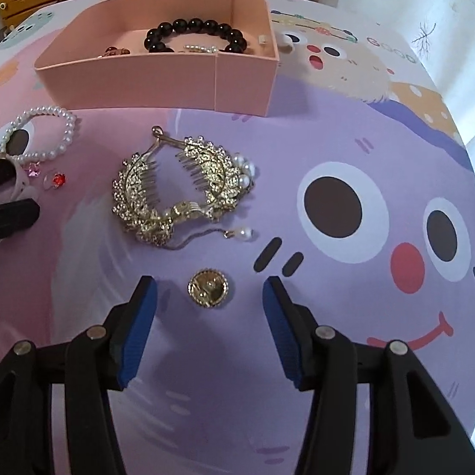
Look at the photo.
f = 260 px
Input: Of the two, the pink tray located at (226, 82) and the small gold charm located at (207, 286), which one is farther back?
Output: The pink tray, I'd say.
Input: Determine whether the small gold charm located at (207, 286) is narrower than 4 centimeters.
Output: yes
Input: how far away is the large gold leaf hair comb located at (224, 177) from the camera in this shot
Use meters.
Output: It's roughly 0.145 meters from the lens.
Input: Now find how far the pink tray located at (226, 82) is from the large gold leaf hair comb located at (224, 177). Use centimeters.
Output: That's roughly 6.1 centimeters.
